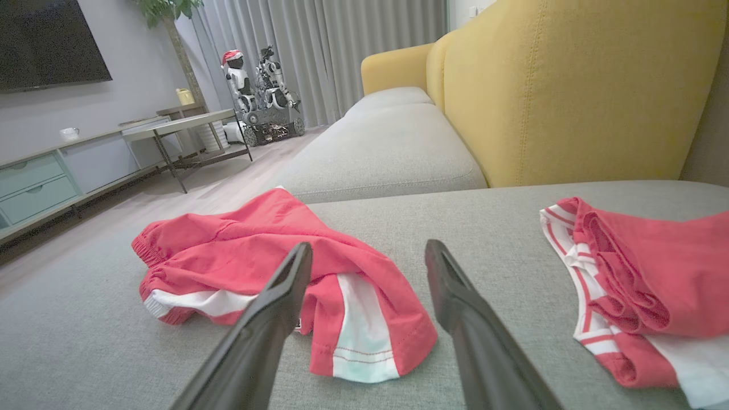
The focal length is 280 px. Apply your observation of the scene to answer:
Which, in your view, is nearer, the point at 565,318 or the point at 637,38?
the point at 565,318

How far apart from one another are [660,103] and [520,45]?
23.4 centimetres

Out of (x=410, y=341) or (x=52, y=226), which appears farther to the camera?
(x=52, y=226)

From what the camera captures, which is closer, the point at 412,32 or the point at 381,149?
the point at 381,149

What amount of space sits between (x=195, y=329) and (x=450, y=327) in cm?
24.9

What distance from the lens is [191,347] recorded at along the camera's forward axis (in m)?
0.232

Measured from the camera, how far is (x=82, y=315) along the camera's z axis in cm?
29.7

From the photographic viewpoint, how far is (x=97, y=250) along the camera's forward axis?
0.462 meters

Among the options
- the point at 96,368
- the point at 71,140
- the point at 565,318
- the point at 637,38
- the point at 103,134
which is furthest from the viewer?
the point at 103,134

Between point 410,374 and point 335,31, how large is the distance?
12.815 ft

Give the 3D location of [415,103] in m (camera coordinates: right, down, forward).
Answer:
(0.279, -0.689, 1.545)

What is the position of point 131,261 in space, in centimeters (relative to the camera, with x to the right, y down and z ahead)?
(-33.1, 4.8, 39.0)

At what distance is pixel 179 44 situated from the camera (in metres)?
2.936

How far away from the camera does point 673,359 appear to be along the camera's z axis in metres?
0.145

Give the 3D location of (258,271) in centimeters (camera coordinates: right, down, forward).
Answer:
(-9.5, 3.9, 25.0)

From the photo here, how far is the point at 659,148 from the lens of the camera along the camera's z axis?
44.6 centimetres

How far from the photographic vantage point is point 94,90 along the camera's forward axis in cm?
217.8

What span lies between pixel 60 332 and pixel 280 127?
10.853 feet

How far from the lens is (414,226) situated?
13.20 inches

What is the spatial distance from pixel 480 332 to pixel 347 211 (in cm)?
35.0

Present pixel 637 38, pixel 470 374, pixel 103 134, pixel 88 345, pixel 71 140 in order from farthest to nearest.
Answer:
pixel 103 134, pixel 71 140, pixel 637 38, pixel 88 345, pixel 470 374

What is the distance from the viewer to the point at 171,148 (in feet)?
8.575

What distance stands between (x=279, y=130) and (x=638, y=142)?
330.8 cm
